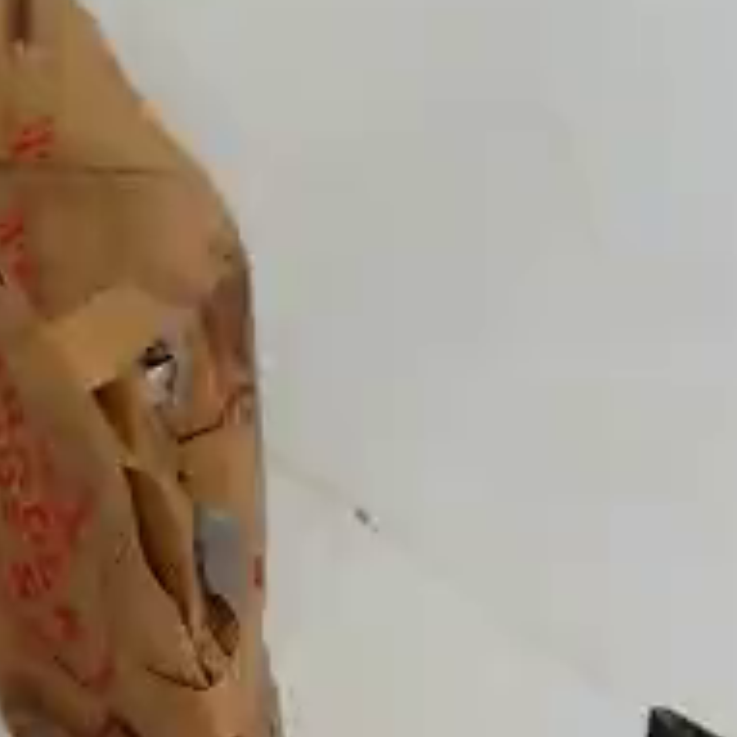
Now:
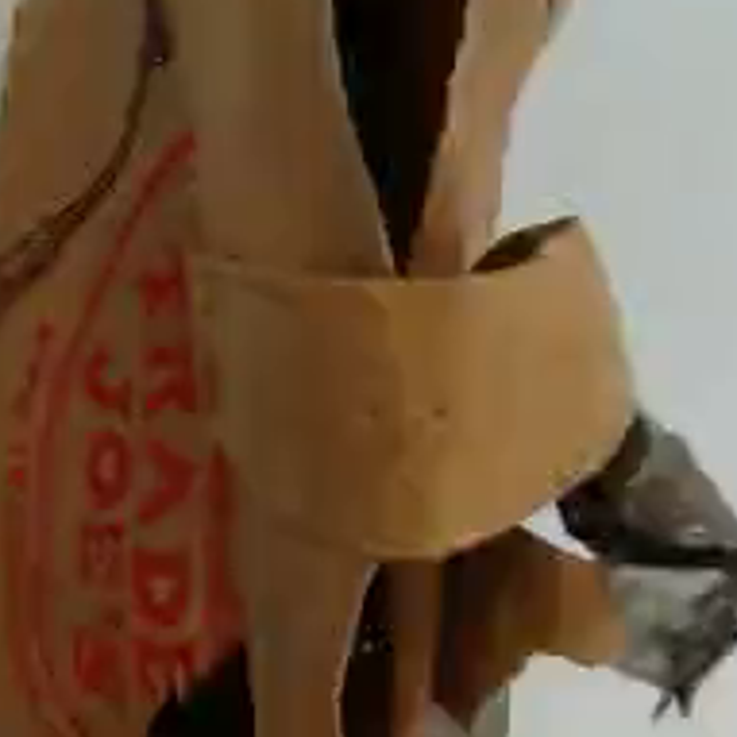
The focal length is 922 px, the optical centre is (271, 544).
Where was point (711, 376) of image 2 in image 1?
[480, 373]
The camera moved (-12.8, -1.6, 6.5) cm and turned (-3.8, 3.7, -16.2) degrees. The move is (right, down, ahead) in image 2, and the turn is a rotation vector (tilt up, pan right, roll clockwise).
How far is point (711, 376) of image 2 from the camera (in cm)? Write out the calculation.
Same point in image 1: (480, 373)
Lens distortion: small
Corrected for the turn = (480, 373) rotated by (3.8, -3.7, 16.2) degrees = (469, 370)
Disparity in x = 469 - 711 = -242 px
Pixels from centre = 469 - 271 = 198 px
Depth = (focal length * move right - pixels from centre * move ahead) / disparity = (922 * (-12.8) - 198 * 6.5) / (-242) = (-11801.6 - 1287) / (-242) = -13088.6 / (-242) = 54.1 cm
